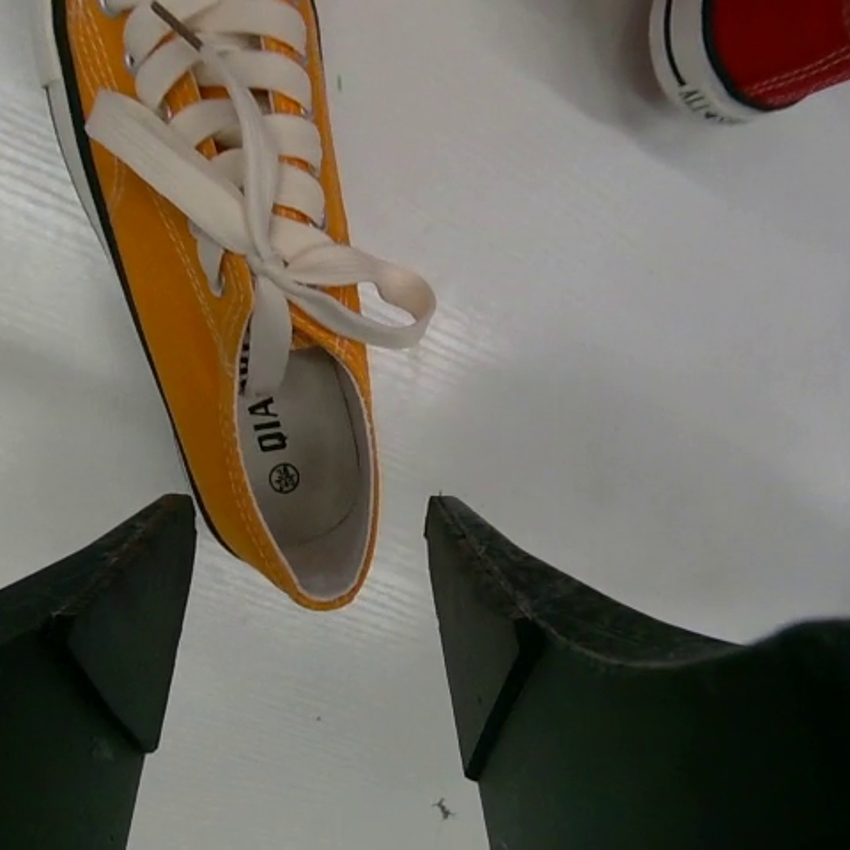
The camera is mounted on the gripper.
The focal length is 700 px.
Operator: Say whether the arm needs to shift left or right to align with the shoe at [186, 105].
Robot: Left.
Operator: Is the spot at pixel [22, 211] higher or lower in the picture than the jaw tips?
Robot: Higher.
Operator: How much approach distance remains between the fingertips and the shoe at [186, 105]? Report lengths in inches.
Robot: 3.5 in.
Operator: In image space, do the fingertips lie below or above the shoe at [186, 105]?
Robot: Below.
